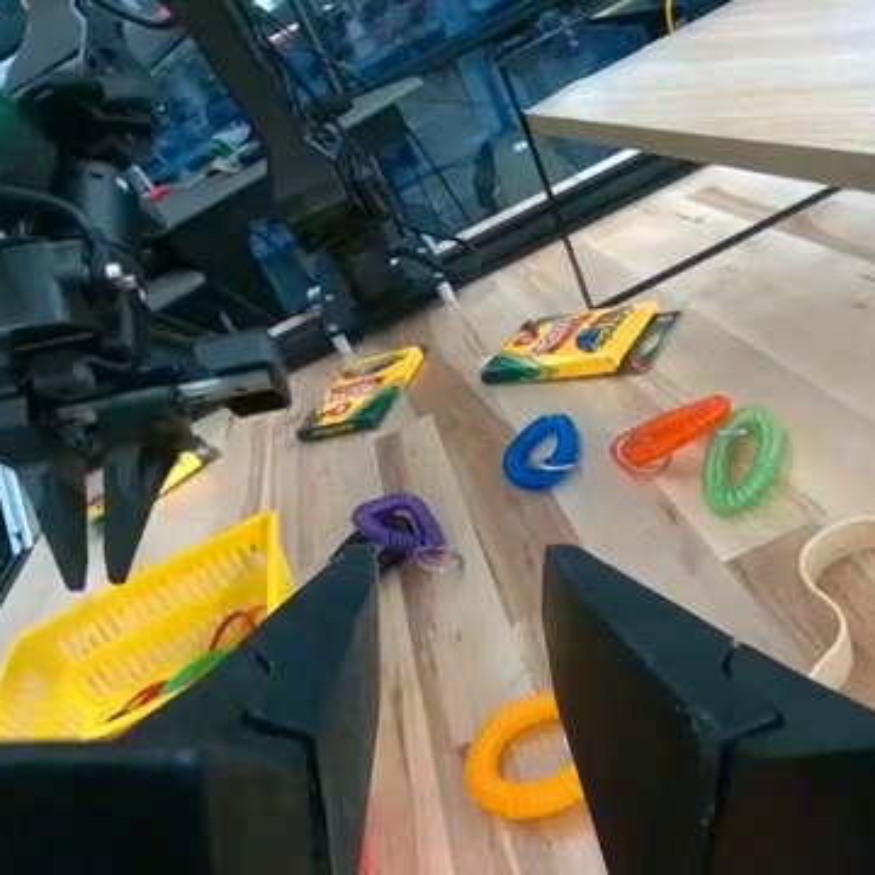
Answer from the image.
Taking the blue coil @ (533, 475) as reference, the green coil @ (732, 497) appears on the right side in the photo.
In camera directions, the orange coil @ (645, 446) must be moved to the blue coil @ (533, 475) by 50 millimeters left, 15 millimeters down and 25 millimeters forward.
